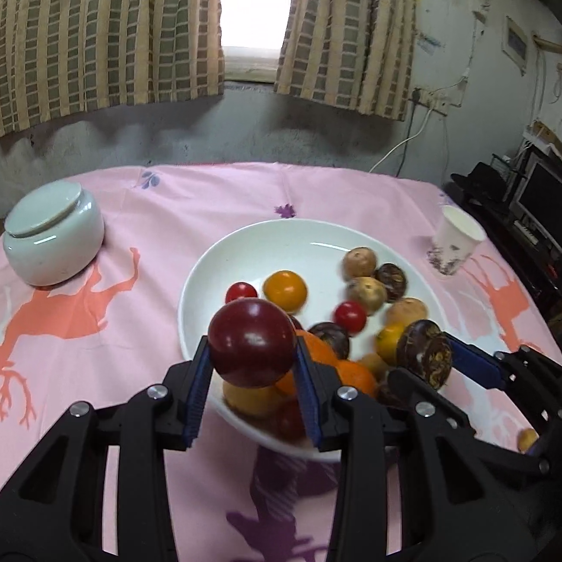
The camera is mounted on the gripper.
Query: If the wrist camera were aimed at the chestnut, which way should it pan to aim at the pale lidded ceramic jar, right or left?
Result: left
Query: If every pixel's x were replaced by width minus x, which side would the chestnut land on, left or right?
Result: left
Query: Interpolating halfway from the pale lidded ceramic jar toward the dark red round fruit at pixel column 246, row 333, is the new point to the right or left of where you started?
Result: right
